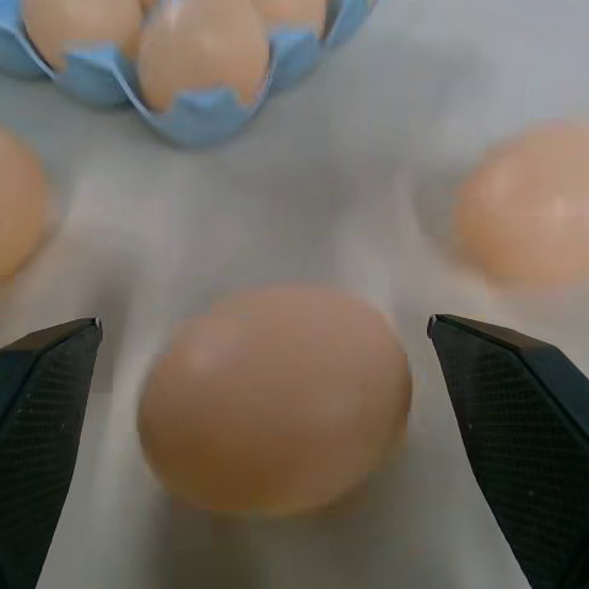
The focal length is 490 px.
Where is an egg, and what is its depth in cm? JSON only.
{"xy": [276, 398], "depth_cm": 7.8}
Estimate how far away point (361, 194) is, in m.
0.149
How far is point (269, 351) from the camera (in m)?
0.082
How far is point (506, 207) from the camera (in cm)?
11.1
